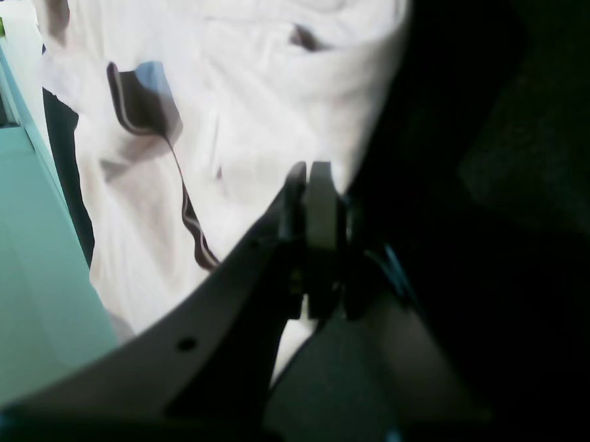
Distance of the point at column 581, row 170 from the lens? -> 2.7 inches.
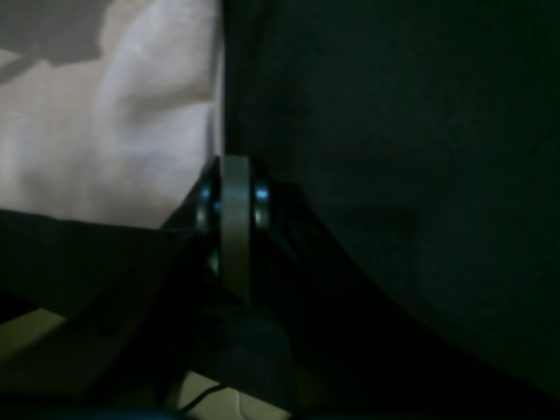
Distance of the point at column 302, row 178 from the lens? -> 6.6 inches.
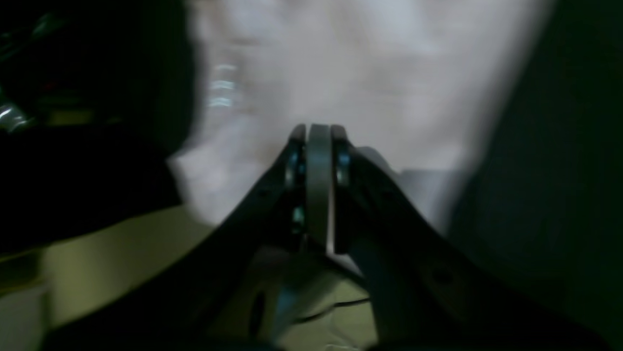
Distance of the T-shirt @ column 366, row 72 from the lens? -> 7.8 inches.
